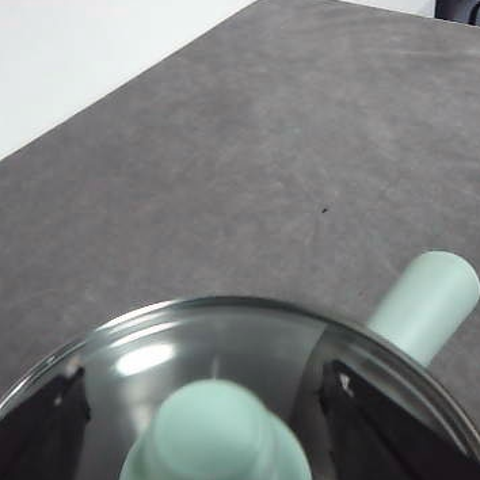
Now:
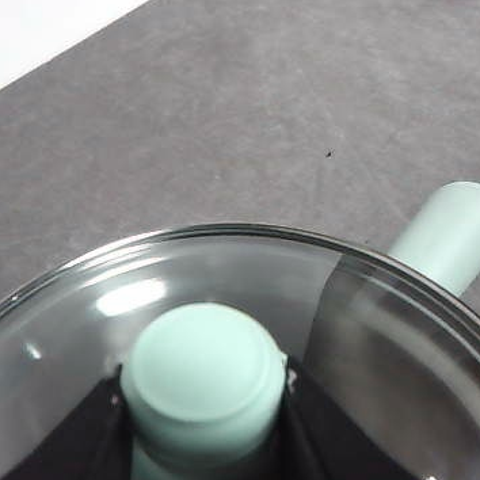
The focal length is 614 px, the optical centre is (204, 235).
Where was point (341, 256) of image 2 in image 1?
[325, 326]
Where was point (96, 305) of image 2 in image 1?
[118, 365]
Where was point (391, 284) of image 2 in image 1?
[368, 351]
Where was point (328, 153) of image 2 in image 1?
[324, 209]
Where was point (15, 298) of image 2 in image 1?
[51, 360]
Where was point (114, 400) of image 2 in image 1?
on the gripper
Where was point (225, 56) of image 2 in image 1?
[228, 116]
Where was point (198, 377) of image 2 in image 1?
[205, 435]
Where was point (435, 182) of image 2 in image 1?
[422, 238]
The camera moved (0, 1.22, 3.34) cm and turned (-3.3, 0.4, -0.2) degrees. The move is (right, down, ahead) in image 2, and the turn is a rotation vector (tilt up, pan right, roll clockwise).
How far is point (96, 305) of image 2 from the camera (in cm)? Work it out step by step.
Same point in image 1: (118, 365)
Lens distortion: small
With the camera's turn undone = (118, 365) rotated by (3.3, -0.4, 0.2) degrees = (114, 328)
Parallax in y = 328 - 305 = 23 px
Pixels from centre = 328 - 235 = 93 px
Depth = (focal length · move down - pixels from centre · move ahead) / parallax = (614 · 1.22 - 93 · 3.34) / 23 = (749.08 - 310.62) / 23 = 438.46 / 23 = 19.1 cm
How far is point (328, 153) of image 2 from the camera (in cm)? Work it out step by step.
Same point in image 1: (324, 209)
Lens distortion: small
With the camera's turn undone = (324, 209) rotated by (3.3, -0.4, 0.2) degrees = (320, 174)
Parallax in y = 174 - 153 = 21 px
Pixels from centre = 174 - 235 = -61 px
Depth = (focal length · move down - pixels from centre · move ahead) / parallax = (614 · 1.22 - (-61) · 3.34) / 21 = (749.08 - (-203.74)) / 21 = 952.82 / 21 = 45.4 cm
